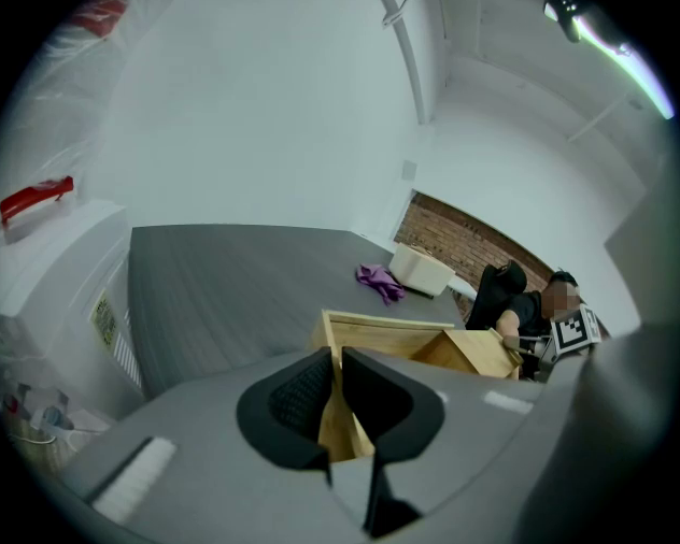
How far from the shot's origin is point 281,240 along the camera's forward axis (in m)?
0.505

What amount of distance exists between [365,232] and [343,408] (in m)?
1.485

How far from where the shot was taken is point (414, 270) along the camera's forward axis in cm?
49.6

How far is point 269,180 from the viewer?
49.9 centimetres

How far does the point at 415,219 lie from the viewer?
184.5 centimetres

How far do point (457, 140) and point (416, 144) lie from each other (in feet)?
1.553

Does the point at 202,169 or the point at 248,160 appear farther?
the point at 248,160

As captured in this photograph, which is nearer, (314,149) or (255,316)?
(255,316)

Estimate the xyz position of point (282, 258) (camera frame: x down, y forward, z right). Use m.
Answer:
(-0.034, 0.396, -0.145)

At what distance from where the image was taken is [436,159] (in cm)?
144.8

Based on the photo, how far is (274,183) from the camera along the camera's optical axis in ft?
1.718

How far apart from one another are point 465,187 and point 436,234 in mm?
627

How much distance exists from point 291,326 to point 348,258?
413 millimetres

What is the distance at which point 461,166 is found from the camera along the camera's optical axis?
1.344 m

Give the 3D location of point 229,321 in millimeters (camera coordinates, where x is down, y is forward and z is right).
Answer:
(64, 180, -141)

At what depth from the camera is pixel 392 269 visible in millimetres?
576

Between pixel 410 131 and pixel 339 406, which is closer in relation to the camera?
pixel 339 406

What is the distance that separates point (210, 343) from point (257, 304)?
0.302ft

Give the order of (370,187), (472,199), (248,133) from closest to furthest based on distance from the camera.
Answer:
1. (248,133)
2. (370,187)
3. (472,199)

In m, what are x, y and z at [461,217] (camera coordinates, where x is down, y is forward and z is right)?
(-0.629, 1.585, 1.396)

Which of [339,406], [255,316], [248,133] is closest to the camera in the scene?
[339,406]

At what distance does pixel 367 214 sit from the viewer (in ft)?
4.506

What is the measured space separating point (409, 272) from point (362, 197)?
2.732 ft
